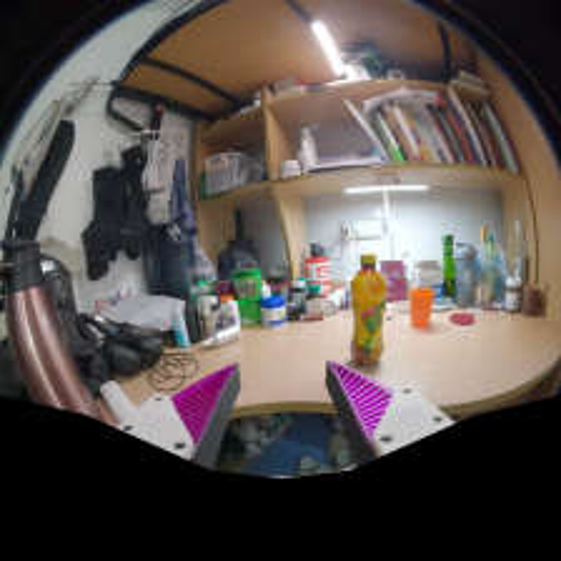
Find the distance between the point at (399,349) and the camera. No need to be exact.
It's about 41 centimeters away.
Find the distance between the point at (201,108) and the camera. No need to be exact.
It's about 74 centimeters away.
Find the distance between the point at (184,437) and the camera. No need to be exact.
It's about 6 centimeters away.
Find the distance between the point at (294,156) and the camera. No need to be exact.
It's about 86 centimeters away.
